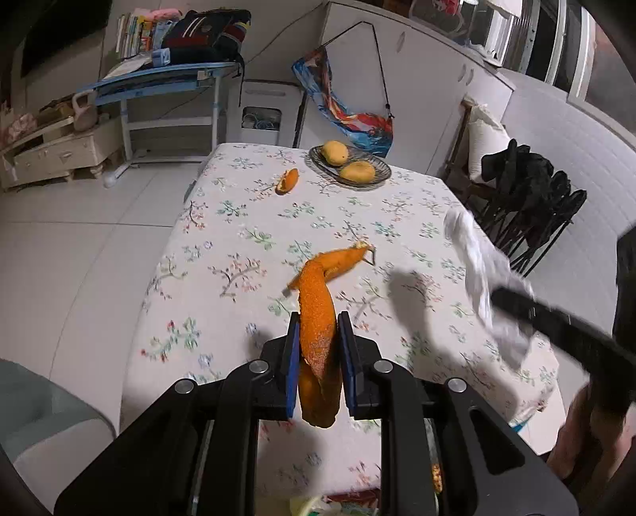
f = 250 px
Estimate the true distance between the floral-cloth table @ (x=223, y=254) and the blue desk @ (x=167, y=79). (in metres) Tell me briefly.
approx 0.994 m
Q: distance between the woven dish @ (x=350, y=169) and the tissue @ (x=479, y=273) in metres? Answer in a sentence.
It comes to 0.275 m.
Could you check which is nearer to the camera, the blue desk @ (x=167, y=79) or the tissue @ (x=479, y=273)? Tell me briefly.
Looks like the tissue.
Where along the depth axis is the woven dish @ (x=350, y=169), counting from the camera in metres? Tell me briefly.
Estimated at 0.372 m.
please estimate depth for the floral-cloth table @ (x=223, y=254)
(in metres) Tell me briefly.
0.228 m, roughly.
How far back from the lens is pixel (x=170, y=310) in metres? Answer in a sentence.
Its depth is about 0.172 m.
